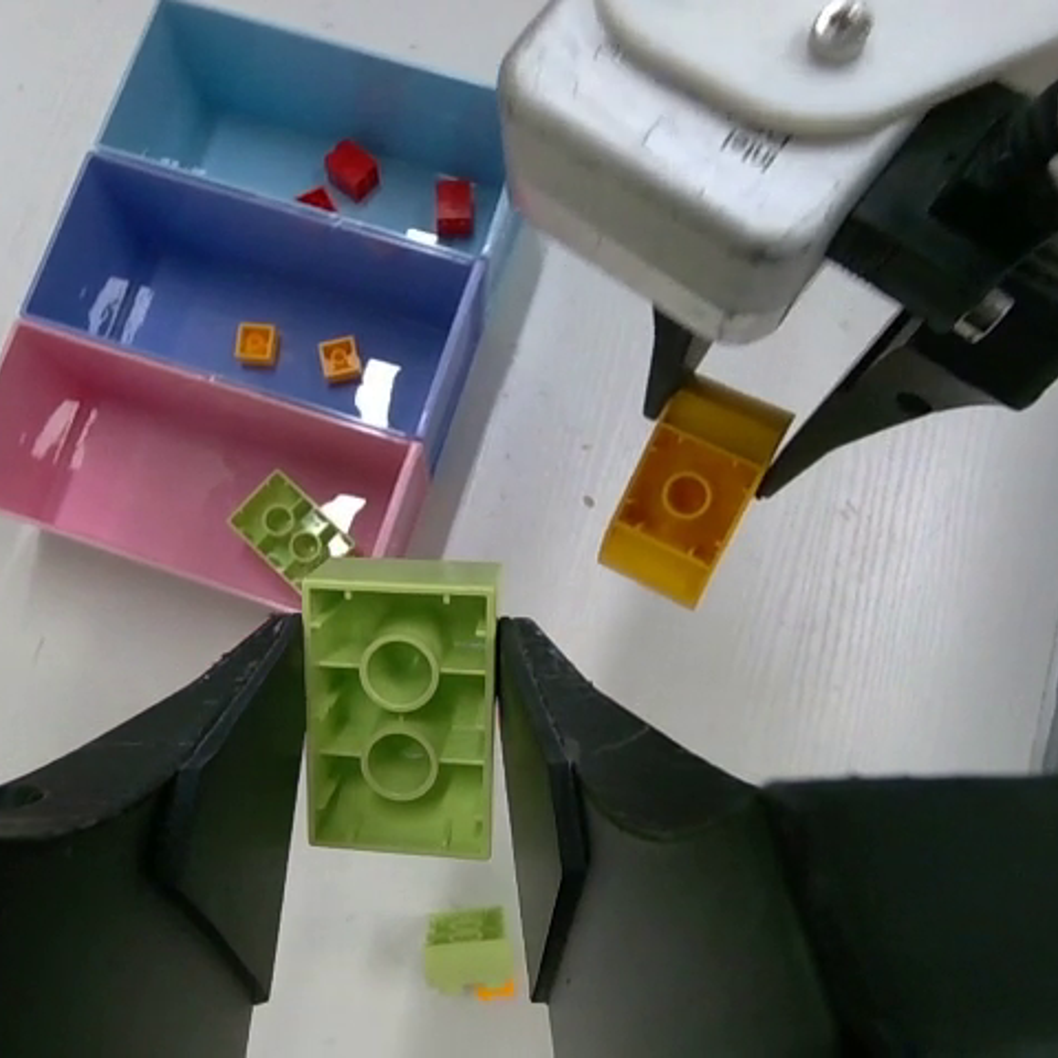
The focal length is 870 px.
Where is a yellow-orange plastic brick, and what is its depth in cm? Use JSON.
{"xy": [713, 446], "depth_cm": 23.5}
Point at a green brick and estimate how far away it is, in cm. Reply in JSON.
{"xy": [397, 629], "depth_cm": 14.1}
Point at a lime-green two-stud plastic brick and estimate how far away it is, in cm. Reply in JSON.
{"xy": [466, 942], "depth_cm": 31.5}
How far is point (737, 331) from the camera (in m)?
0.11
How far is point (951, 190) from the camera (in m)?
0.12
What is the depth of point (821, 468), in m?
0.38
